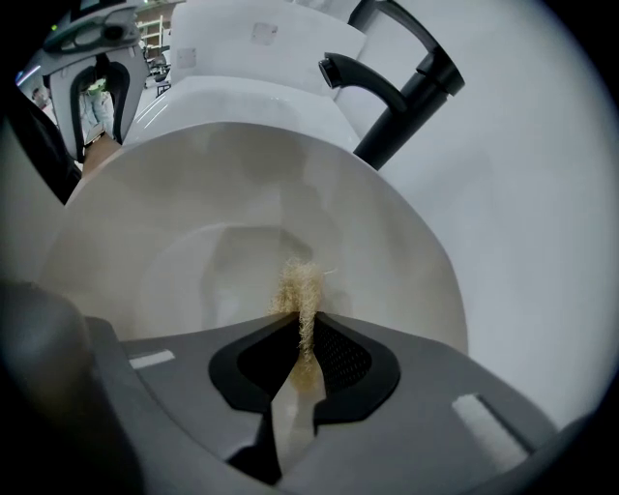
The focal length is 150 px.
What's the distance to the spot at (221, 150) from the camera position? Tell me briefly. In this image, the depth of the spot at (221, 150) is roughly 0.109 m.
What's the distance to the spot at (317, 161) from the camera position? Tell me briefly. In this image, the depth of the spot at (317, 161) is roughly 0.116 m.
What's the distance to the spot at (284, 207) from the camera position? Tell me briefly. In this image, the depth of the spot at (284, 207) is roughly 0.141 m.
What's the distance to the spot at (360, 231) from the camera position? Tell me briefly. In this image, the depth of the spot at (360, 231) is roughly 0.121 m.
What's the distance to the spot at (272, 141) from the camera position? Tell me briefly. In this image, the depth of the spot at (272, 141) is roughly 0.110 m.
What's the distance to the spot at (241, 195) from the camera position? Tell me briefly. In this image, the depth of the spot at (241, 195) is roughly 0.135 m.
